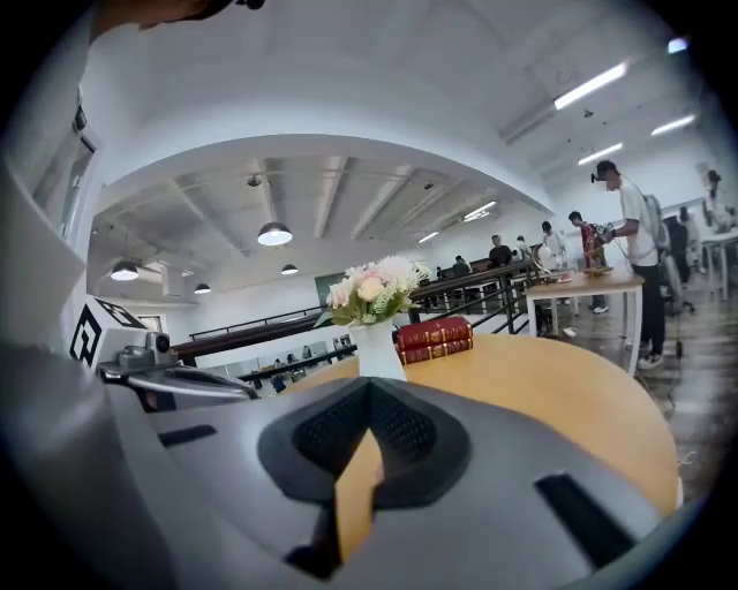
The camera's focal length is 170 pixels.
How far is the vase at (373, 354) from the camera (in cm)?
26.2
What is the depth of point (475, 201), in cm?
424.4
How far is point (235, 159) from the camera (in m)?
0.811
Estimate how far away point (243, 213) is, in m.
3.134
